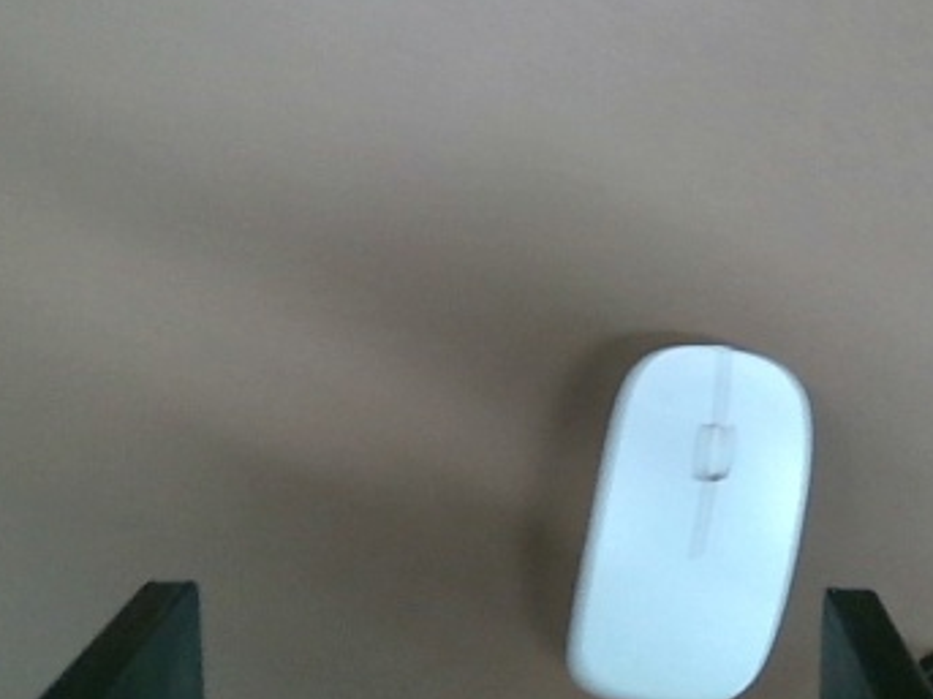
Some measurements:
In the photo, the mouse seen at (708, 458) is found to the right of the gripper.
Along the tool axis, the mouse seen at (708, 458) sits beyond the tool tip by 0.128m.
